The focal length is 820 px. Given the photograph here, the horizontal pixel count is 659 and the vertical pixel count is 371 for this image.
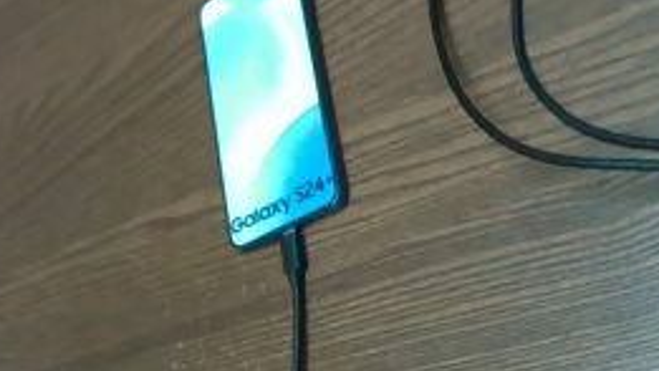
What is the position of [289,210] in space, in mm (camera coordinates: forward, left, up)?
(430, 19, -13)

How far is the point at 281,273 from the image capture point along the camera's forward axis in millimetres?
435

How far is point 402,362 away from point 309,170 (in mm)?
111

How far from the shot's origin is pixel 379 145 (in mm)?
415

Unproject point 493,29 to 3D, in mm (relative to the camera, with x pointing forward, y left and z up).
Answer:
(390, -79, 74)

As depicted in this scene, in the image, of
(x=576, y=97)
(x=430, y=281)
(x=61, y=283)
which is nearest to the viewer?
(x=576, y=97)

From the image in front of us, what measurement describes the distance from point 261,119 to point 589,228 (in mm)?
198

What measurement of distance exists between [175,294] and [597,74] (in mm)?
264

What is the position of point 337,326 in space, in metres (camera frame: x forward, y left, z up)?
(0.405, -0.005, -0.070)

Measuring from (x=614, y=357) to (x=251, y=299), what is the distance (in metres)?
0.20

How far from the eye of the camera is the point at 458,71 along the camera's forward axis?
1.301ft

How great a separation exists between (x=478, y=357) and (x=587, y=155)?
0.329ft

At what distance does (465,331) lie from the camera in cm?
35.9

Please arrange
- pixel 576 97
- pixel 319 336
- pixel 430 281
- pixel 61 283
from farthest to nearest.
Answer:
pixel 61 283, pixel 319 336, pixel 430 281, pixel 576 97

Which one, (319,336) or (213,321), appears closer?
(319,336)

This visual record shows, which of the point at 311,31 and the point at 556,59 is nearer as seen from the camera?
the point at 556,59

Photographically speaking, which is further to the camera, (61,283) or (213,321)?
(61,283)

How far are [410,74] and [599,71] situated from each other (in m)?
0.10

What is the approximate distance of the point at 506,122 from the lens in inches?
14.70

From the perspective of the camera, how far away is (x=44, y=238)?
1.861 feet

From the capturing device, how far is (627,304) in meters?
0.32

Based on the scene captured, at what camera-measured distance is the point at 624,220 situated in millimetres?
326

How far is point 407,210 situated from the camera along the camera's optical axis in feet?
1.30
